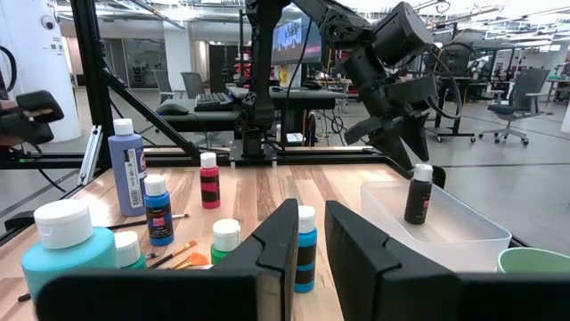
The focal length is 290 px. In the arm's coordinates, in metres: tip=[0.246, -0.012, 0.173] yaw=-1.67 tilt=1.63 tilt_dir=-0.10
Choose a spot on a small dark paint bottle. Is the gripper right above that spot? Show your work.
Small dark paint bottle: at (419, 193)
Spot straight below the gripper: below the image
Gap right in the image ~ 0.213 m
Gap up in the image ~ 0.339 m
Image right, in the arm's axes = (cos(yaw), sin(yaw)) = (cos(-1.67), sin(-1.67)) = (-0.099, -0.995)
Image up, in the arm's axes = (-sin(yaw), cos(yaw)) = (0.995, -0.099)
Move = gap right * image right + gap up * image up = 0.213 * (-0.099, -0.995) + 0.339 * (0.995, -0.099) = (0.316, -0.245) m
Goal = tip + move = (0.246, -0.012) + (0.316, -0.245) = (0.562, -0.257) m
Length of the move = sqrt(0.316**2 + (-0.245)**2) = 0.400 m
Lined up (within 0.02 m)? 0.400 >= 0.02, so no
